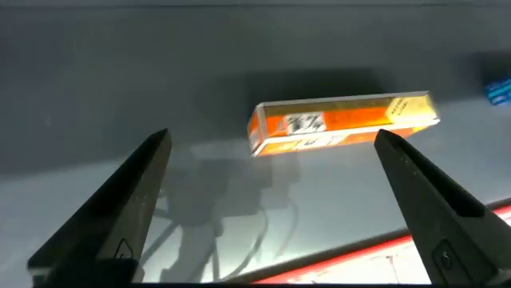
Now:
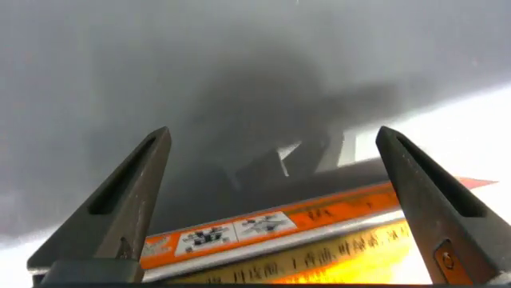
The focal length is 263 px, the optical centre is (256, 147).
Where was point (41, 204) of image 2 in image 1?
[215, 145]
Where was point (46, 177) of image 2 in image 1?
[217, 133]
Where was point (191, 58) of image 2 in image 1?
[284, 88]
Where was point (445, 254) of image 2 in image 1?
on the gripper
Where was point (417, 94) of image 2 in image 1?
hidden
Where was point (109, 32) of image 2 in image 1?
[248, 73]
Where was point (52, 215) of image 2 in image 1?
[219, 151]
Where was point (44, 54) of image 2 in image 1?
[219, 79]
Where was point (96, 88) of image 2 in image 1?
[241, 96]
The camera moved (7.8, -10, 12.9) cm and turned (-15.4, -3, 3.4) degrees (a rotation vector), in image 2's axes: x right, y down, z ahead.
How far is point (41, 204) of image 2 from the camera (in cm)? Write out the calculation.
Match in image 1: (215, 145)
Lens distortion: small
Corrected for the turn = (215, 145) rotated by (15.4, 3, -3.4) degrees = (226, 75)
Shift in x = 226 - 41 = 185 px
Pixels from centre = 226 - 256 = -30 px
Depth = (focal length * move right - pixels from centre * move ahead) / shift = (263 * 7.8 - (-30) * 12.9) / 185 = (2051.4 - (-387)) / 185 = 2438.4 / 185 = 13.2 cm
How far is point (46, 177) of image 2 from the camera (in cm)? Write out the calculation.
Match in image 1: (217, 133)
Lens distortion: small
Corrected for the turn = (217, 133) rotated by (15.4, 3, -3.4) degrees = (226, 62)
Shift in x = 226 - 46 = 180 px
Pixels from centre = 226 - 256 = -30 px
Depth = (focal length * move right - pixels from centre * move ahead) / shift = (263 * 7.8 - (-30) * 12.9) / 180 = (2051.4 - (-387)) / 180 = 2438.4 / 180 = 13.5 cm
